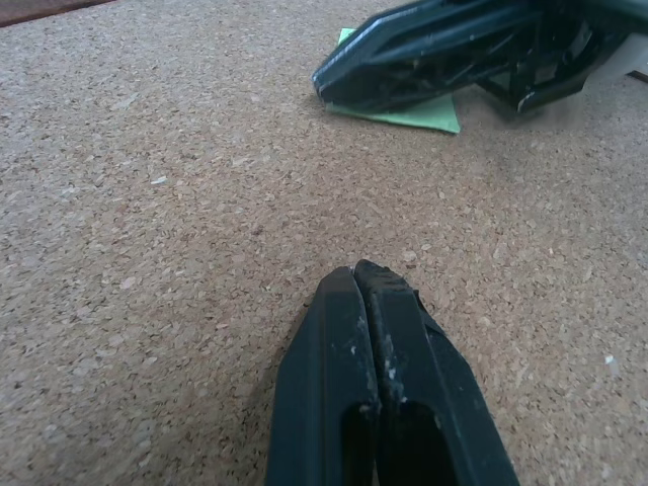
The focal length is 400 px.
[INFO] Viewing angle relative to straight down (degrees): 38 degrees
